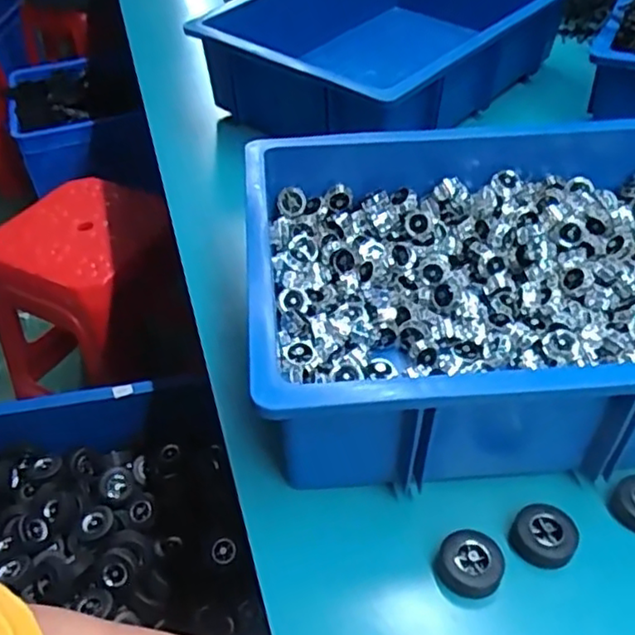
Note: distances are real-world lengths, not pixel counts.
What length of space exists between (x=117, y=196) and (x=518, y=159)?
2.976 ft

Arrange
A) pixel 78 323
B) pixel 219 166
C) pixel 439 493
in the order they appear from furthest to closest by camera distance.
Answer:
1. pixel 78 323
2. pixel 219 166
3. pixel 439 493

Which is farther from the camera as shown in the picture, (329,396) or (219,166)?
(219,166)

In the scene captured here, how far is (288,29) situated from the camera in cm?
117.5

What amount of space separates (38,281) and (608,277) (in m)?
0.948

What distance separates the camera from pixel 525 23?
2.886 feet

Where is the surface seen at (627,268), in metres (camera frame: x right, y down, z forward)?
(0.261, -0.041, 0.568)

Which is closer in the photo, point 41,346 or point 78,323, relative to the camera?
point 78,323

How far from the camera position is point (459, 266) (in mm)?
606

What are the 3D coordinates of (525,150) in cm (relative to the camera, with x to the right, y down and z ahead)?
(20.1, -16.1, 64.9)

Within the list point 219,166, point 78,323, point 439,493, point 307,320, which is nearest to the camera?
point 439,493

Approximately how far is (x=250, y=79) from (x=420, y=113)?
0.247 metres

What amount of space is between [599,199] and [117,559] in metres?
0.542

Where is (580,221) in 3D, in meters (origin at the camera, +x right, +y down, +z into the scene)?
(0.231, -0.084, 0.593)

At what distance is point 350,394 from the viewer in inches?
14.50

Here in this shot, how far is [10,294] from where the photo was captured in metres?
1.224

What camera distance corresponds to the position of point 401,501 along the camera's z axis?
448 millimetres

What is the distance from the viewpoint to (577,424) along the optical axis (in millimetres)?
452

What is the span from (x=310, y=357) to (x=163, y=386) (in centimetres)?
31.4

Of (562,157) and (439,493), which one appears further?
(562,157)

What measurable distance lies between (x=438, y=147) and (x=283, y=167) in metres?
0.149

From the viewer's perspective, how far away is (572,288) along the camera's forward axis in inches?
21.99

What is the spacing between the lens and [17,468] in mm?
735
